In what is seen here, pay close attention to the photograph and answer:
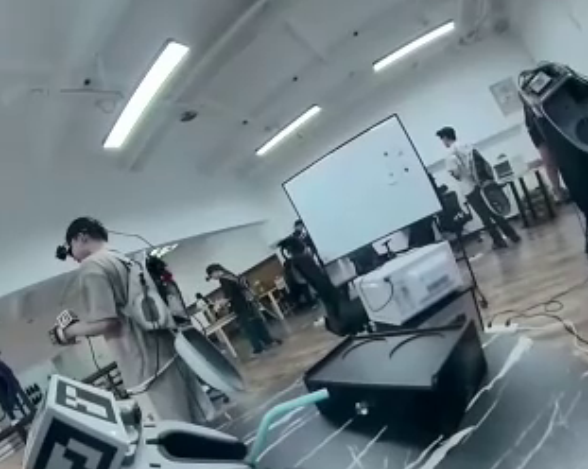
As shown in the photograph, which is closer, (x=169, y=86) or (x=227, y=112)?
(x=169, y=86)

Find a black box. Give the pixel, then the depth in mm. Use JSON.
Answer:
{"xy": [409, 379], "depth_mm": 296}

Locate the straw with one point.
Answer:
[294, 403]

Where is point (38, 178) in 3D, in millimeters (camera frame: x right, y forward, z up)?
(-3089, 2919, 913)

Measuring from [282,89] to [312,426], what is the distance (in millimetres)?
4800

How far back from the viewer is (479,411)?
26.8 cm

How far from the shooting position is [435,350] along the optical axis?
0.335 m

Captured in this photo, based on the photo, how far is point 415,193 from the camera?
246.4cm

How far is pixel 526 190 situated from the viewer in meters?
3.991

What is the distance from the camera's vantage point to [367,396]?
0.330 metres

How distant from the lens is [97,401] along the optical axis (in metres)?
0.175

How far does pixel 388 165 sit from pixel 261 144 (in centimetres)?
280.0

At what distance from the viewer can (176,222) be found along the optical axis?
414.0 cm

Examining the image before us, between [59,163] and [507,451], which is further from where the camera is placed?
[59,163]

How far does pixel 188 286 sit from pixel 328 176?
10.685 feet

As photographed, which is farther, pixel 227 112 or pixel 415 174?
pixel 227 112

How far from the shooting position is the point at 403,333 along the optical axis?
44.0cm

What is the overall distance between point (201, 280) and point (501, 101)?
5.978 m

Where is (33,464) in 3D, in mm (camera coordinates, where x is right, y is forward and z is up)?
(-184, 107, -143)
